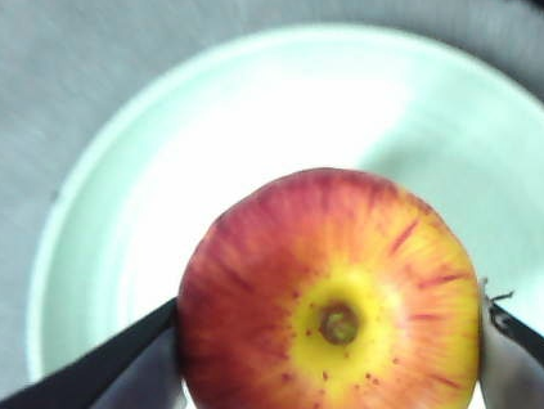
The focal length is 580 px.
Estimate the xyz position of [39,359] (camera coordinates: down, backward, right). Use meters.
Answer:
(0.053, -0.210, -0.079)

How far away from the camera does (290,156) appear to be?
21.9 centimetres

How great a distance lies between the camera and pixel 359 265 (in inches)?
4.41

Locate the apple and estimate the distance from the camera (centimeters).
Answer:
(331, 322), 11.2 centimeters

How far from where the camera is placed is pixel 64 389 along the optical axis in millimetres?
92

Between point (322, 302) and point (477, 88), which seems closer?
point (322, 302)

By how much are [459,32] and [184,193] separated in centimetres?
12.0

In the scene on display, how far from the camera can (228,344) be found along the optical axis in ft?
0.37

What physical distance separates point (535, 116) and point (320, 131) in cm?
7.6

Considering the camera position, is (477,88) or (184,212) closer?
(477,88)

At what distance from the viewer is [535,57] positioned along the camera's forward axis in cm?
20.2

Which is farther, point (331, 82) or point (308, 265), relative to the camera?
point (331, 82)

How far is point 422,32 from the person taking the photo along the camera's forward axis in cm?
21.3

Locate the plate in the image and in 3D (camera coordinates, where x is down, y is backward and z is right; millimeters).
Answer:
[336, 100], at (-38, -213, 24)

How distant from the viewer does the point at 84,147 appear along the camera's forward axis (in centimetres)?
24.1

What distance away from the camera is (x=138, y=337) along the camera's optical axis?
0.11 m

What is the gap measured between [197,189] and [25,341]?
0.09 m

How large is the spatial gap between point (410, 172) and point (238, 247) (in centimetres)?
11.2

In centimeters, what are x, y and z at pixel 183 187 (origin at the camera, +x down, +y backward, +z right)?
(-0.7, -22.6, -3.4)
